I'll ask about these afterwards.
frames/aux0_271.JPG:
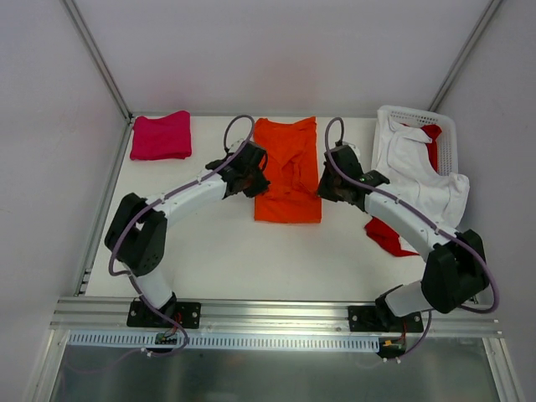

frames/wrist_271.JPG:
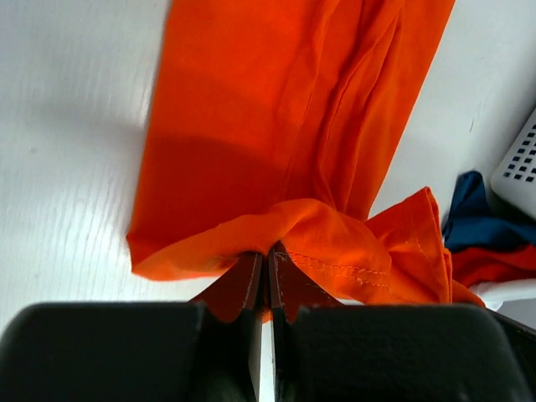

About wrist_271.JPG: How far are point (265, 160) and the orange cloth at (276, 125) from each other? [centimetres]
Approx. 2.7 cm.
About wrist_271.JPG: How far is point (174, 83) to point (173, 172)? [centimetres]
Approx. 5.6 cm.
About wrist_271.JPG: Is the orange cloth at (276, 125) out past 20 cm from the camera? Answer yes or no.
Yes.
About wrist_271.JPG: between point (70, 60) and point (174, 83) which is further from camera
Point (174, 83).
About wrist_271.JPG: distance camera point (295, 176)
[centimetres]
Approx. 25.9 cm.
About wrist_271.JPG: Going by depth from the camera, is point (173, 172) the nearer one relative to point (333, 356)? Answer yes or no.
No.
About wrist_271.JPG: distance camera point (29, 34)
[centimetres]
Approx. 16.2 cm.
